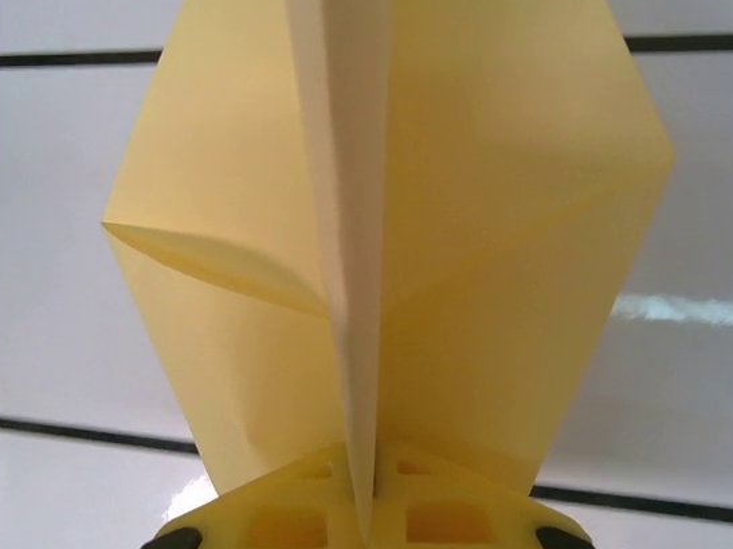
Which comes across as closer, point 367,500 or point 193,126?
point 367,500

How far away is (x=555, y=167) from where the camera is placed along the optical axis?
9.0 cm

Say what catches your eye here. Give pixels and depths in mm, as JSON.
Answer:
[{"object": "paper plane", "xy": [489, 218], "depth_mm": 90}]

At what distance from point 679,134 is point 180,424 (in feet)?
0.445

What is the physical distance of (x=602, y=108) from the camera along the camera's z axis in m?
0.090

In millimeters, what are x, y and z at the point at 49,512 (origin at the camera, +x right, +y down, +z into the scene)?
(-88, 66, 143)

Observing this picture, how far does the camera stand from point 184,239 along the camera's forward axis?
0.305ft

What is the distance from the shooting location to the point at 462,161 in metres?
0.089

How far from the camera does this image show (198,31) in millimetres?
94

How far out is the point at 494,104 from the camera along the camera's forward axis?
89 millimetres

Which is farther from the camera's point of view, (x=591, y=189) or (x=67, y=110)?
(x=67, y=110)

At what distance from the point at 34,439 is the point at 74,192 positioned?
69mm

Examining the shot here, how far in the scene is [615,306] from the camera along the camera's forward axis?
0.117 meters

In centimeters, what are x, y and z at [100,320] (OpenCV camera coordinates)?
(-7.1, 1.2, 13.8)

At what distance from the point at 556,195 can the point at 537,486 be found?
2.73 inches

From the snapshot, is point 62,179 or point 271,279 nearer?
point 271,279

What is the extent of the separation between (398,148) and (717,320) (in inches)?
3.15

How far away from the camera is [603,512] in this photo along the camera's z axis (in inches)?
4.67
